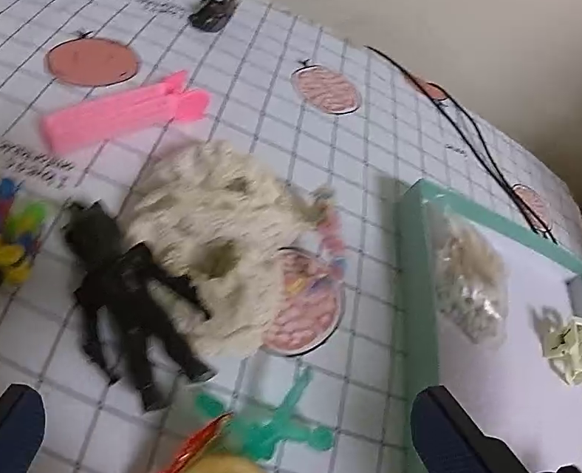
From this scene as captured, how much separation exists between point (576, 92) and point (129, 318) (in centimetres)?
58.7

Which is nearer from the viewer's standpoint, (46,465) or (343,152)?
(46,465)

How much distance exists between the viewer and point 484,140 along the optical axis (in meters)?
0.48

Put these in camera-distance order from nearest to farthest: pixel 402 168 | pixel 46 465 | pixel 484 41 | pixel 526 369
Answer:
pixel 46 465 < pixel 526 369 < pixel 402 168 < pixel 484 41

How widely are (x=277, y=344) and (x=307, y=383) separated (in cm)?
2.6

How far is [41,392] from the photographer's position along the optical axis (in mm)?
168

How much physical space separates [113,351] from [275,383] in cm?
8.2

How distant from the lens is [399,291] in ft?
0.96

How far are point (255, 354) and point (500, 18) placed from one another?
470 millimetres

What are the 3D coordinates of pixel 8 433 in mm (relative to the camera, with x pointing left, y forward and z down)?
(58, 75, 41)

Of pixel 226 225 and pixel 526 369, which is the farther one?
pixel 526 369

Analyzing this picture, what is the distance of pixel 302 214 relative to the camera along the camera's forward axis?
248 mm

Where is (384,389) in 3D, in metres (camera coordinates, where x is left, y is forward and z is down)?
(-0.055, 0.247, 0.086)

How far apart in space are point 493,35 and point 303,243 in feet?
1.28

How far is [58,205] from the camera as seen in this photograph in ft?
0.72

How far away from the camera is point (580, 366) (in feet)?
1.00

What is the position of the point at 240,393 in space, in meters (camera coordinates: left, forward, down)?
(0.023, 0.210, 0.076)

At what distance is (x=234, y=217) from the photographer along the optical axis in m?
0.20

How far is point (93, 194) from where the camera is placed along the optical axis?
0.23m

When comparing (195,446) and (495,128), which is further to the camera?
(495,128)

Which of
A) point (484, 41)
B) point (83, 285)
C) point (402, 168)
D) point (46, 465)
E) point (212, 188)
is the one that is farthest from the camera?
point (484, 41)

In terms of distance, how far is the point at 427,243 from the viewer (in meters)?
0.28

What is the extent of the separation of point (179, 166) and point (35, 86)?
5.08 inches
